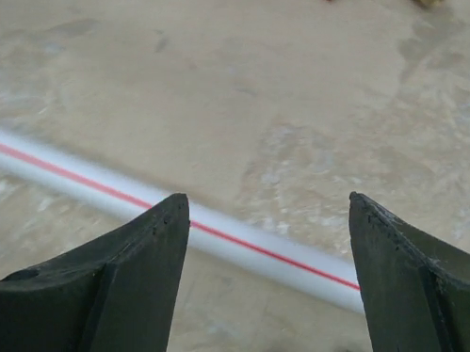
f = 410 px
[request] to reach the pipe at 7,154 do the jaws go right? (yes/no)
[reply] No.
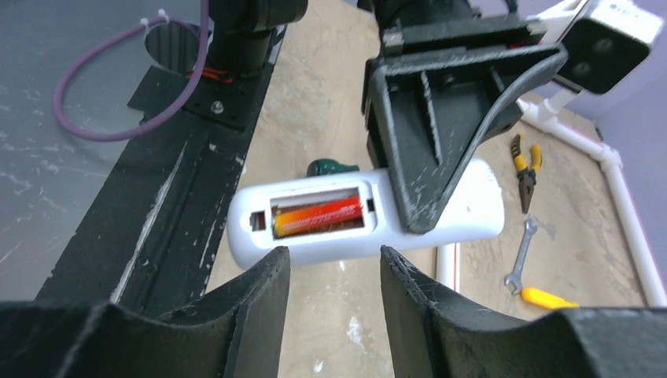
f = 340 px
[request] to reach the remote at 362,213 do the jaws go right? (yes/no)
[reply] Yes.
